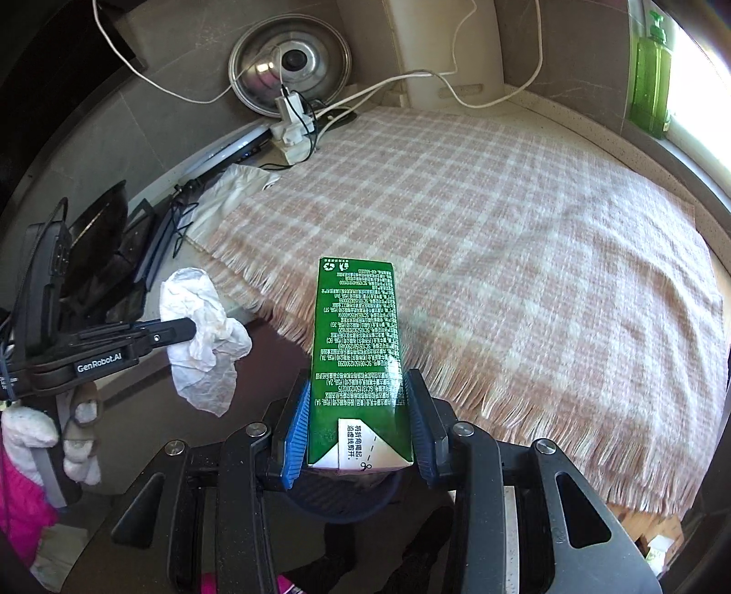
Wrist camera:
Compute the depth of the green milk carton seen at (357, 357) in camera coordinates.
Around 116 millimetres.
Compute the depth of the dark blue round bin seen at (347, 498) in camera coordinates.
Around 461 millimetres.
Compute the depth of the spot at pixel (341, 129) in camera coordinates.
Around 473 millimetres.
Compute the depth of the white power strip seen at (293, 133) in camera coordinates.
Around 420 millimetres.
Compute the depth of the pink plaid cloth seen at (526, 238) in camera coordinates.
Around 233 millimetres.
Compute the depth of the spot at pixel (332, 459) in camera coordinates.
Around 93 millimetres.
